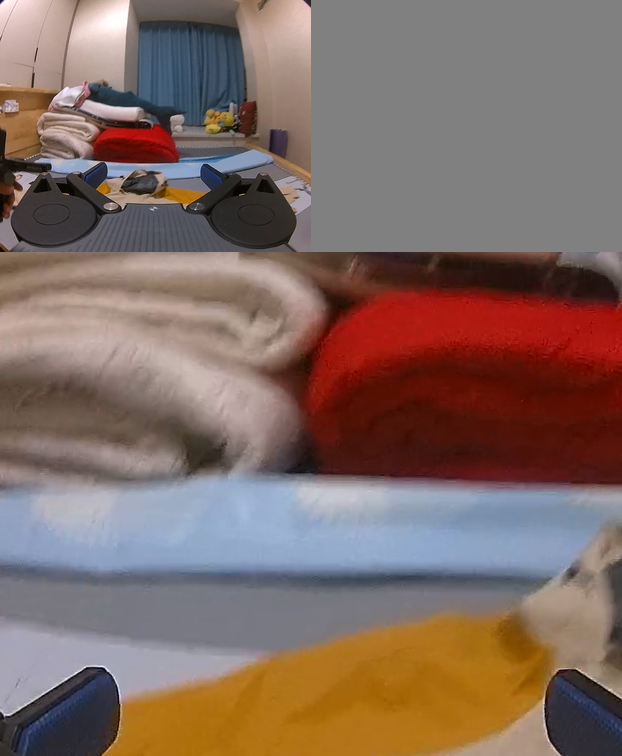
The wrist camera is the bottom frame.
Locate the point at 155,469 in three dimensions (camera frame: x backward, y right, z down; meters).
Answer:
(-0.782, -0.186, -0.042)

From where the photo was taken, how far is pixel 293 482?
2.371 feet

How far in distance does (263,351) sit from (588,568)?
0.452m

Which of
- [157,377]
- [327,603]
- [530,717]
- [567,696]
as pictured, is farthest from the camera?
[157,377]

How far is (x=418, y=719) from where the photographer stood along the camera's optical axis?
418 mm

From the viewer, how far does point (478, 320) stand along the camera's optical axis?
701 mm

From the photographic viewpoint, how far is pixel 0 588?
0.654 meters

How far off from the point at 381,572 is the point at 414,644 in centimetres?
15.0

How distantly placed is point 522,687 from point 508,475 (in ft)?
1.155

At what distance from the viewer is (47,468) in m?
0.845

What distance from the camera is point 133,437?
2.616 feet

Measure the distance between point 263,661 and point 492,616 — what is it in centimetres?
21.7

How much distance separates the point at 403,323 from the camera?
2.382 feet

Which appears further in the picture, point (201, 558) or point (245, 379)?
point (245, 379)

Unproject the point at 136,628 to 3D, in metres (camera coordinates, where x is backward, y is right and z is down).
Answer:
(-0.587, -0.161, 0.114)

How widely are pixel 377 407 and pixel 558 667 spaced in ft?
1.225

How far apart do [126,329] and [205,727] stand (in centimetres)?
53.0

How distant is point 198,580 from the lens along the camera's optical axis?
2.171 feet

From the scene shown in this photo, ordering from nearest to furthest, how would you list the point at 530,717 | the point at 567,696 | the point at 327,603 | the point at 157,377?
the point at 567,696 < the point at 530,717 < the point at 327,603 < the point at 157,377

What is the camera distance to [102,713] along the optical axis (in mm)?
120

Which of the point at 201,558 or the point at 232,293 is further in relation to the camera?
the point at 232,293

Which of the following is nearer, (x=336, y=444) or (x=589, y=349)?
(x=589, y=349)

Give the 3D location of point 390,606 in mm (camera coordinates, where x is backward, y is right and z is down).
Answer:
(-604, 73, 95)
